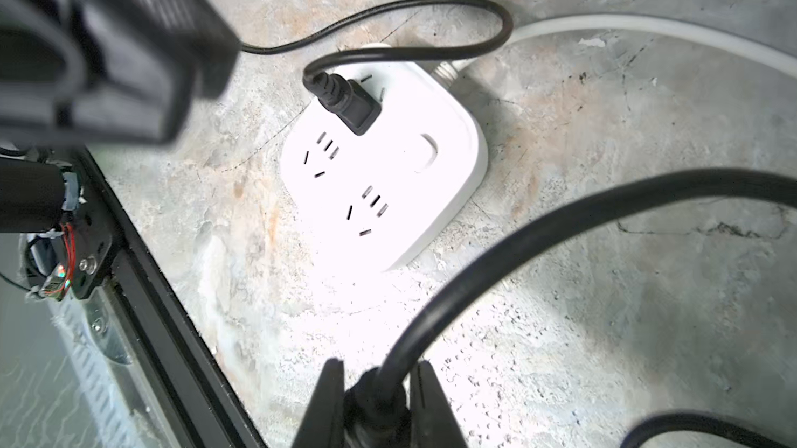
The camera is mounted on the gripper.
The white square socket hub — depth (mm)? Answer in a sentence. That's 185 millimeters.
Does the white square socket hub measure less than 51 millimeters from side to side? No.
What's the camera's distance to the black plug at x=341, y=95 (mm)? Tell me briefly. Approximately 173 millimeters.
